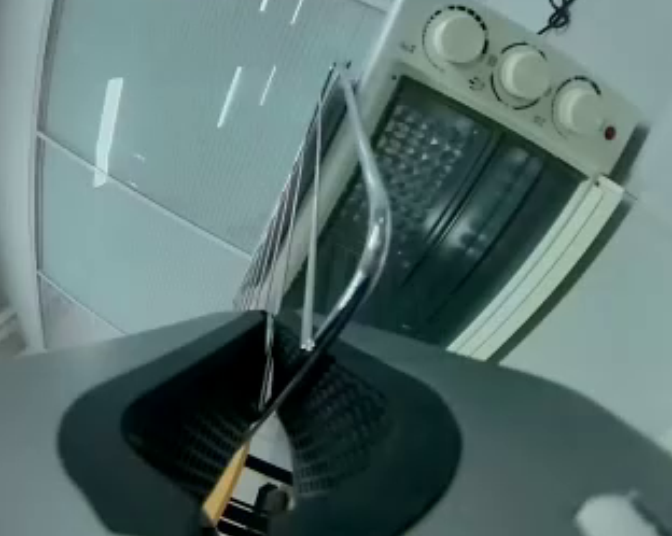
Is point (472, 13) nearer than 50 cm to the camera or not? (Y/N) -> Y.
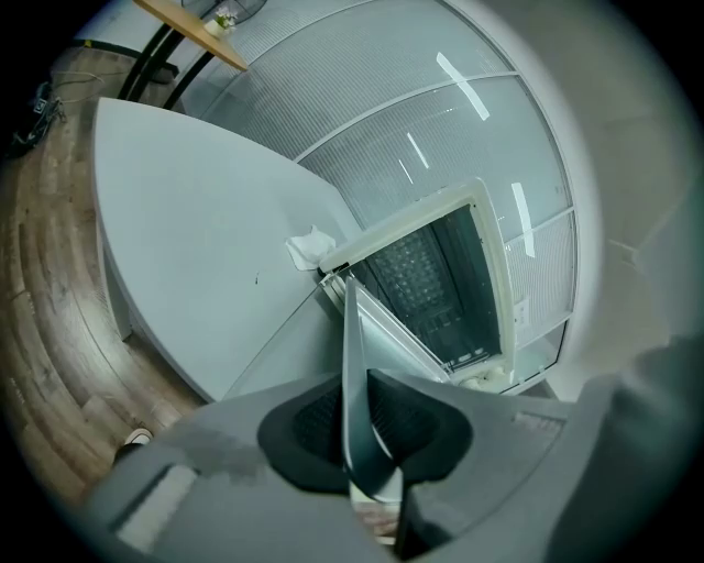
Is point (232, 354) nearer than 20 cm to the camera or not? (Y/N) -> Y.
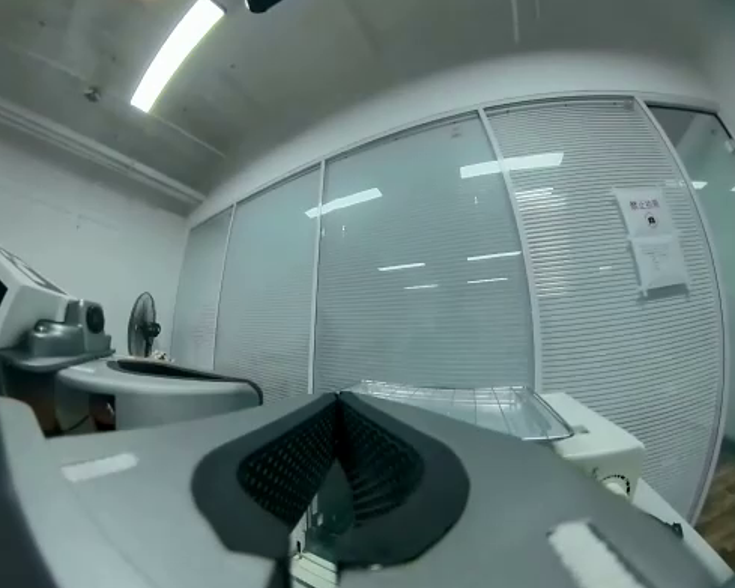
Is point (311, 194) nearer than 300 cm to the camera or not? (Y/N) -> Y.
